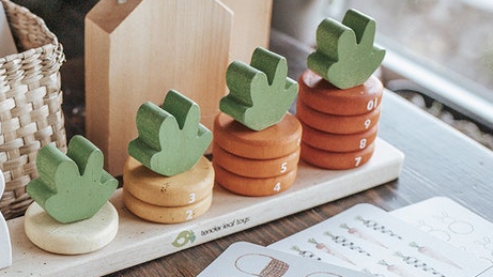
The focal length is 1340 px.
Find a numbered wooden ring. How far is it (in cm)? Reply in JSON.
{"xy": [72, 231], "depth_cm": 74.1}
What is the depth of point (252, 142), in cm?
77.4
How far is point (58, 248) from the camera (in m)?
0.74
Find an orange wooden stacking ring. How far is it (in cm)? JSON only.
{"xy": [169, 185], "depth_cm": 75.9}
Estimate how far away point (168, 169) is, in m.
0.76
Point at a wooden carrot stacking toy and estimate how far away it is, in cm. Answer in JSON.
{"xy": [341, 93], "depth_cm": 80.1}
